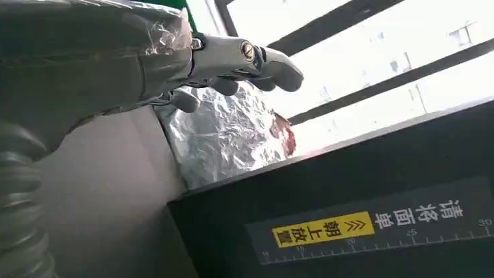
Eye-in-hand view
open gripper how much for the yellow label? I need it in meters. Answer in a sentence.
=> To grasp the yellow label, the gripper must open about 0.020 metres.
